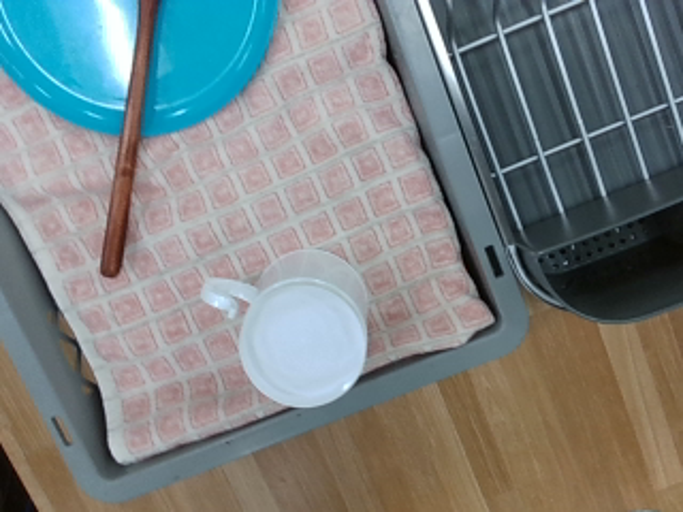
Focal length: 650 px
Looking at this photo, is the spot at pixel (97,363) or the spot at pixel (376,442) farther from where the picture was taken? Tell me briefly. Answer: That's the spot at pixel (376,442).
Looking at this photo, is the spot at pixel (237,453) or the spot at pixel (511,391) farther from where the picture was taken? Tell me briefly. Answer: That's the spot at pixel (511,391).
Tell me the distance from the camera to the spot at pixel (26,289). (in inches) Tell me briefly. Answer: Looks like 16.2 in.
